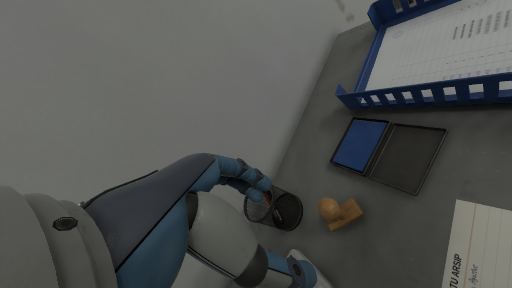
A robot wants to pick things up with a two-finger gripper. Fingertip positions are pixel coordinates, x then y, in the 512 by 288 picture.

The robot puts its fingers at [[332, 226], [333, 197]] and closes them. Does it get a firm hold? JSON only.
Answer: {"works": true}

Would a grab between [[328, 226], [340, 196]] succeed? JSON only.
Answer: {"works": true}

